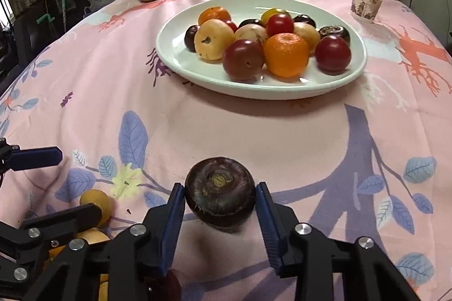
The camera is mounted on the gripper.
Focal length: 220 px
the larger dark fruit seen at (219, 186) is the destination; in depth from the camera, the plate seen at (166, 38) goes closer
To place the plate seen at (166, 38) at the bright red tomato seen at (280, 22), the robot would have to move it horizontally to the right in the image.
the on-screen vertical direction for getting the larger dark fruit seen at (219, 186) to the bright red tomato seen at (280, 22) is up
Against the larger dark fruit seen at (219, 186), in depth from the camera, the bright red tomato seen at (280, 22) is farther.
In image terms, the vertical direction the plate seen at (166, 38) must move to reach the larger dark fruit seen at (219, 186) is down.
